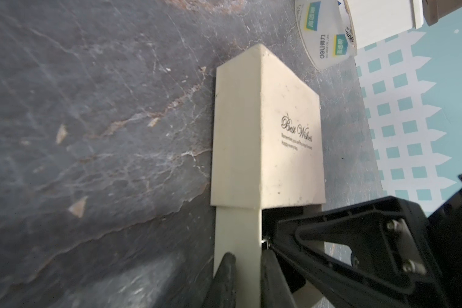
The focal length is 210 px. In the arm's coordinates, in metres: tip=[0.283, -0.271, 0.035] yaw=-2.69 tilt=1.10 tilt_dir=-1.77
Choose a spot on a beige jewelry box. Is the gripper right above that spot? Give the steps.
Beige jewelry box: at (287, 122)
Spot straight below the gripper: (247, 264)
Error right in the picture ≈ 0.021 m
Error up in the picture ≈ 0.070 m
Picture right, in the arm's axes = (cos(yaw), sin(yaw)) = (cos(-2.69), sin(-2.69)) = (-0.900, -0.436)
Picture up, in the arm's axes = (-sin(yaw), cos(yaw)) = (0.436, -0.900)
Move = error right × picture right + error up × picture up = 0.021 × (-0.900, -0.436) + 0.070 × (0.436, -0.900) = (0.012, -0.072) m
Target = tip + move = (0.283, -0.271) + (0.012, -0.072) = (0.295, -0.343) m
Distance to move = √(0.012² + (-0.072)²) = 0.073 m
Lined up (within 0.02 m)? 0.073 ≥ 0.02, so no
